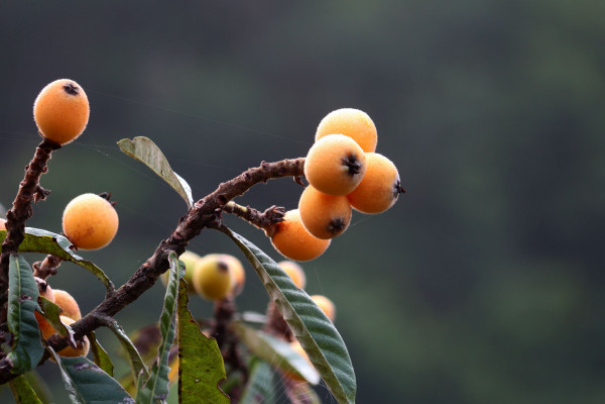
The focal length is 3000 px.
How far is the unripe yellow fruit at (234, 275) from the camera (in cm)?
234.5
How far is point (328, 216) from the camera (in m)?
1.576
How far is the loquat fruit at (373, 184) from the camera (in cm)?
157.4
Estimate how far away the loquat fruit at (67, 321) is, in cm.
158.6
